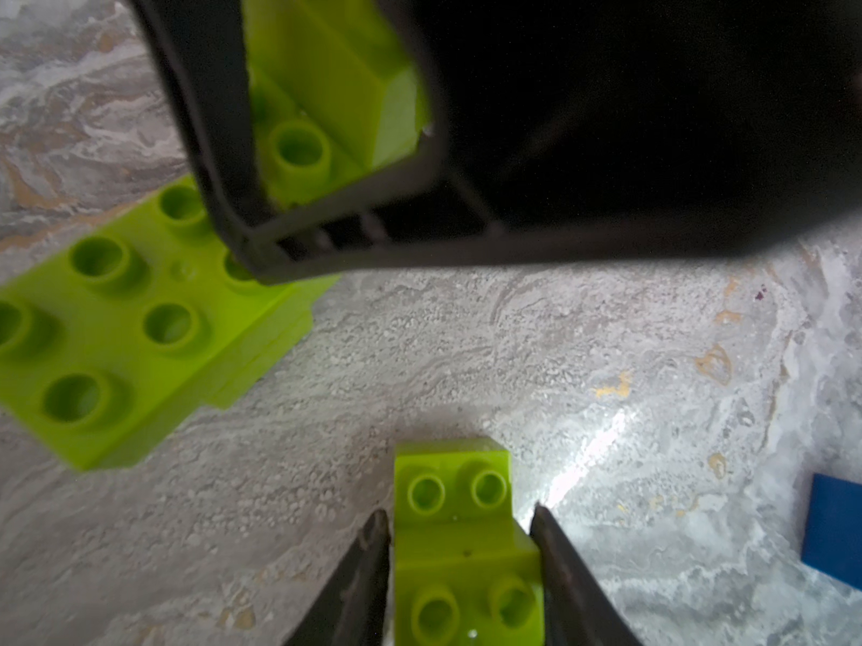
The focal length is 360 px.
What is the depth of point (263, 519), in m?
0.104
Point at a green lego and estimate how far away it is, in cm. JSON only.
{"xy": [467, 559], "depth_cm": 7.5}
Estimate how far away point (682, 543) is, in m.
0.127
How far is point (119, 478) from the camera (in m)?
0.099
